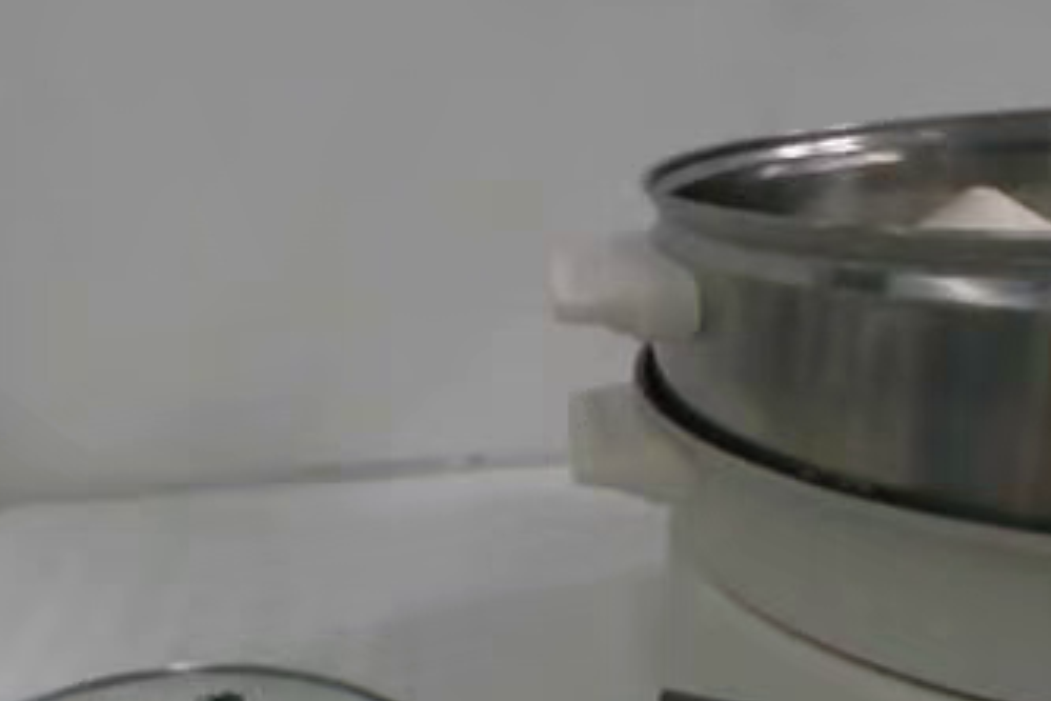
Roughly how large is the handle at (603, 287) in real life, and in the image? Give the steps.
Real size ≈ 4.7 cm
Edge pixels: (550, 287), (695, 287)
Apparent size = 695 − 550 = 145 px
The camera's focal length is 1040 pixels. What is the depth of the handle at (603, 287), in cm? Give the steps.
Distance = focal length × real size ÷ apparent size = 1040 × 4.7 ÷ 145 = 33.7 cm
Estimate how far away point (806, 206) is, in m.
0.445
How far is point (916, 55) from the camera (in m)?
0.604
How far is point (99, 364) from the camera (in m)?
0.681
